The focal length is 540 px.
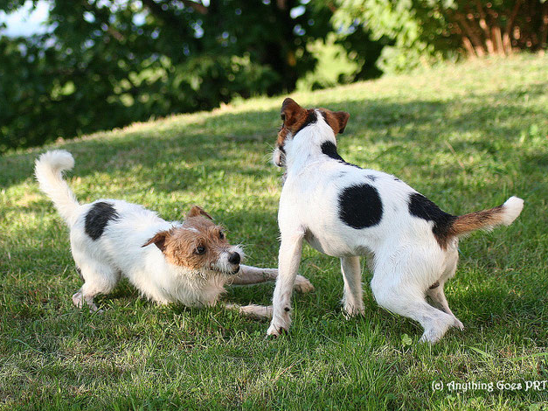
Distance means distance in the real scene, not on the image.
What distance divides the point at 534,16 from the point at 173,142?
34.9 ft

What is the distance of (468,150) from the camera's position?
6.90 m

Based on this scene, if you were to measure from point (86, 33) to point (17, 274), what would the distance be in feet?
38.9

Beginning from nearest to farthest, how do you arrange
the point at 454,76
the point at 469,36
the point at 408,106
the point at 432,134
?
the point at 432,134 < the point at 408,106 < the point at 454,76 < the point at 469,36

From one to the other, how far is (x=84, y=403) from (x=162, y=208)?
3106mm

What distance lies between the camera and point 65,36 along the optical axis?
14335 millimetres

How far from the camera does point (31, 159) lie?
8.37 m

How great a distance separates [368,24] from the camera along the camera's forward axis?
15.0 metres

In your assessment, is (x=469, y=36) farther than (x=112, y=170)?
Yes

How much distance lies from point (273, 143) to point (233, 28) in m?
8.24

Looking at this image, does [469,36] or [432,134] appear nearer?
[432,134]

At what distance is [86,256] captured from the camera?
13.7 ft

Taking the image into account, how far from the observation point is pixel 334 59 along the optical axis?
59.1 ft

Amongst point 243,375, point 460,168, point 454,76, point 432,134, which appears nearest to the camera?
point 243,375

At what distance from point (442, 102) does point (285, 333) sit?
23.3 feet

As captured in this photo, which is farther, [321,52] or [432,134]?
[321,52]

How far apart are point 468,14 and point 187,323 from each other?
13224 mm

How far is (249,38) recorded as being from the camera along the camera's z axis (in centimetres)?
1515

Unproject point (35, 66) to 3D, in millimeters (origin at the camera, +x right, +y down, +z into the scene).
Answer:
(-6642, -3881, 15113)

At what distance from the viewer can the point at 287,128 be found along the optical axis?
371cm

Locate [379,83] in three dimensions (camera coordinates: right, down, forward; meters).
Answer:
(2.48, -2.86, 12.71)

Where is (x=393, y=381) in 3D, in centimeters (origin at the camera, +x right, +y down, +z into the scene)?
(63, 92, 284)

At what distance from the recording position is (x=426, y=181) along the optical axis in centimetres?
608
